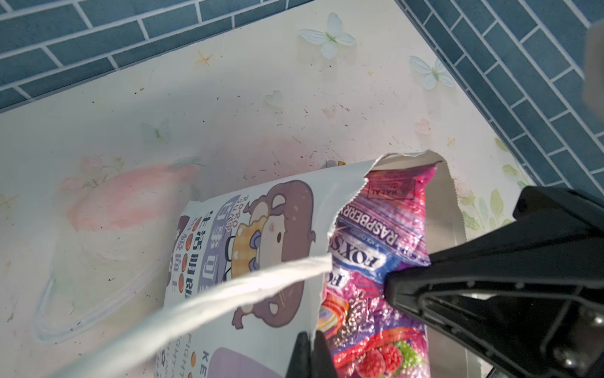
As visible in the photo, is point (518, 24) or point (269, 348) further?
point (518, 24)

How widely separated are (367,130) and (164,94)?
1.160 feet

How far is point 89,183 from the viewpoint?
35.2 centimetres

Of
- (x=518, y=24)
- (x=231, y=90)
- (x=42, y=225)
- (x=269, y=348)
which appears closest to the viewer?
(x=269, y=348)

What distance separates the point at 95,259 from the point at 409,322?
387 mm

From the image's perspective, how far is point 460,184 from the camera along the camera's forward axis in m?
0.475

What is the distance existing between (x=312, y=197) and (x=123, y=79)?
436mm

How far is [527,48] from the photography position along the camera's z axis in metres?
0.484

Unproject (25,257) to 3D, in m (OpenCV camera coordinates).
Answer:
(-0.346, 0.079, 0.314)

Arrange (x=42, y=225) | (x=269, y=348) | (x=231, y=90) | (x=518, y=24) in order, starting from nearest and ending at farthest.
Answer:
(x=269, y=348), (x=42, y=225), (x=231, y=90), (x=518, y=24)

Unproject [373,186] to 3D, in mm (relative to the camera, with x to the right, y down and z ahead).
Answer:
(35, 0, 119)

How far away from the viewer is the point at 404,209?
11.0 cm

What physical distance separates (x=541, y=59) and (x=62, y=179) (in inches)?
32.77

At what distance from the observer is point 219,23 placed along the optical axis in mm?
477

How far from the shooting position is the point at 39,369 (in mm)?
284

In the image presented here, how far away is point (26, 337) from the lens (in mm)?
291

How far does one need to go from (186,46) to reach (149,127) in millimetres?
158

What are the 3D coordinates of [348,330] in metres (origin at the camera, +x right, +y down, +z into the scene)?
(0.021, 0.060, 0.107)

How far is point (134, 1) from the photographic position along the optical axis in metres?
0.368

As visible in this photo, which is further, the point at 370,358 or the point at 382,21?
the point at 382,21

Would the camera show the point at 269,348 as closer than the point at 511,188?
Yes

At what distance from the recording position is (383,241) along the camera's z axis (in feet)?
0.358

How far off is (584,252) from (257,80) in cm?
45.7
